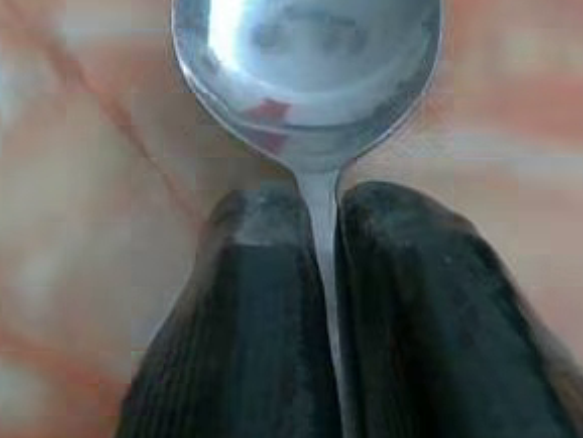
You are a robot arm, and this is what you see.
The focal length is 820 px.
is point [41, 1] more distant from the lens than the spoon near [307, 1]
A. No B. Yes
B
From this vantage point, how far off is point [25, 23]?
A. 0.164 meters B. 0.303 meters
A
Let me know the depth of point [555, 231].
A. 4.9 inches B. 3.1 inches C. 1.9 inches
A
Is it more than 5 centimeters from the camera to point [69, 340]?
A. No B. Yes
B
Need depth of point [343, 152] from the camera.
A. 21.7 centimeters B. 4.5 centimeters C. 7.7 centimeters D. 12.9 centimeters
D
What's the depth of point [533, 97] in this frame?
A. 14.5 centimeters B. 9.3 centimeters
A
